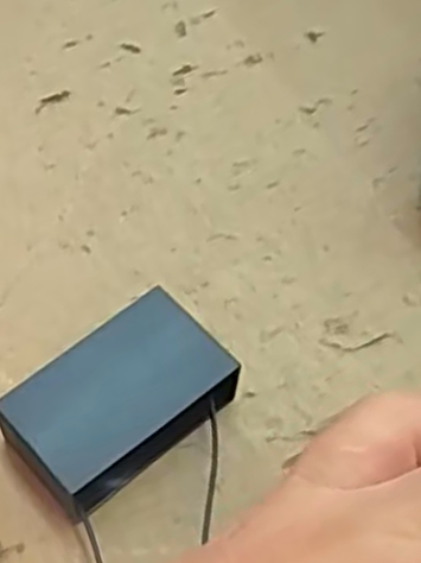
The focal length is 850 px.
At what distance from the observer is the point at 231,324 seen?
21.6cm

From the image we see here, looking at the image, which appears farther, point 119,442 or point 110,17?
point 110,17

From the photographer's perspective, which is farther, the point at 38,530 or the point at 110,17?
the point at 110,17

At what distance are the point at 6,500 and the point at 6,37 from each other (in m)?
0.149

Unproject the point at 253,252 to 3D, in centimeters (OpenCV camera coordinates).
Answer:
(1.1, -0.7, 22.8)

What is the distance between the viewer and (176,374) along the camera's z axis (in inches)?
7.30

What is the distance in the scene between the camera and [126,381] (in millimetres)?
184

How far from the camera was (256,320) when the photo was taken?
21.7cm

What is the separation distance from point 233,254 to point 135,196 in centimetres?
3.2

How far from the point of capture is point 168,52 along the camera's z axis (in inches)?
10.47

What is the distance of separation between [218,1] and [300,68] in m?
0.036

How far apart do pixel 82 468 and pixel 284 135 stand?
121mm

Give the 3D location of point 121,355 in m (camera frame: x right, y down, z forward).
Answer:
(-0.020, 0.016, 0.187)

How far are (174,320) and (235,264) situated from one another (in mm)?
37

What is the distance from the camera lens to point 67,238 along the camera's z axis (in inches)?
8.87

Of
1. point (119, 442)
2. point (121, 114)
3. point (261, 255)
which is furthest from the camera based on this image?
point (121, 114)

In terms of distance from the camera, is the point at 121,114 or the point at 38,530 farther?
the point at 121,114

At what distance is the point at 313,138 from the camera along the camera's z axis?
0.252 metres

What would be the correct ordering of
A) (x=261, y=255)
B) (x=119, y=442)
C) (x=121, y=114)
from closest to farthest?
(x=119, y=442) < (x=261, y=255) < (x=121, y=114)

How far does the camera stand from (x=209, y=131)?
0.821ft

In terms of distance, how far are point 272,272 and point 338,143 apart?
0.162ft

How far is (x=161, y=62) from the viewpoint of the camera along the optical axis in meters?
0.263

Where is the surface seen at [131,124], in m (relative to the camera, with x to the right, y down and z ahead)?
(-0.023, -0.044, 0.250)
